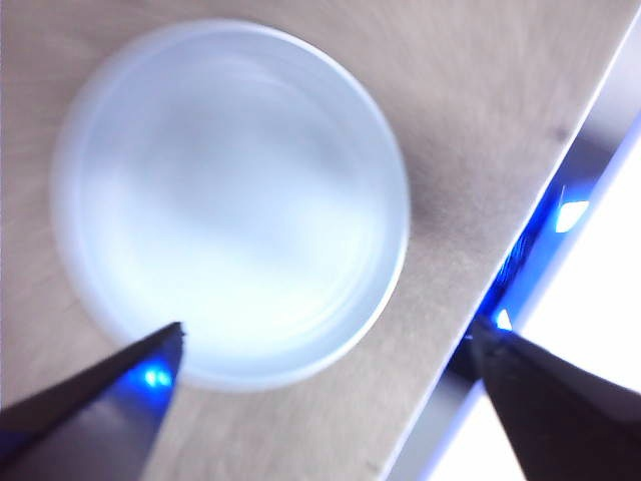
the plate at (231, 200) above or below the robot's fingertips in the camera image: Above.
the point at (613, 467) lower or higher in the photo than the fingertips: Lower.
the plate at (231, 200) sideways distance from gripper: 2.3 in to the left.
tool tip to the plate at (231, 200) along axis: 5.8 in.
